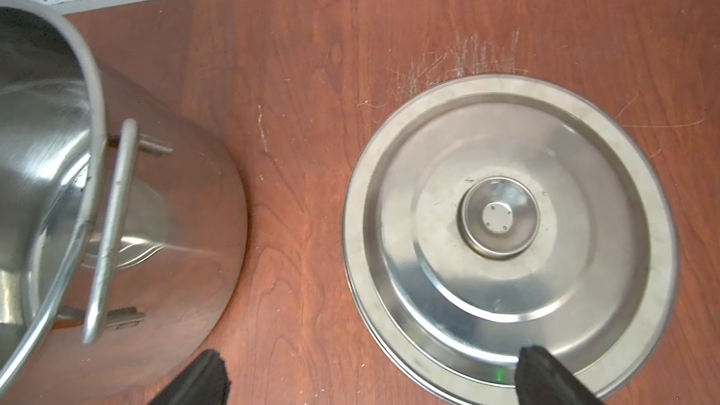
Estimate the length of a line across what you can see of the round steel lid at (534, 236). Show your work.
True size ~ 25.2 cm
Opposite edges: (349, 281), (667, 205)
Size in the image = sqrt((667 - 349)**2 + (281 - 205)**2) = 327 px
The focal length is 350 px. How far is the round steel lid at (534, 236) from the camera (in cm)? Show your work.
Distance = focal length * true size / size in the image = 350 * 25.2 / 327 = 27.0 cm
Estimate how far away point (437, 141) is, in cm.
30.3
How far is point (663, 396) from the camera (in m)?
0.238
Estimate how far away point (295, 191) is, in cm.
32.6
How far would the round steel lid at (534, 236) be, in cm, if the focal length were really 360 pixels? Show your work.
Distance = focal length * true size / size in the image = 360 * 25.2 / 327 = 27.7 cm
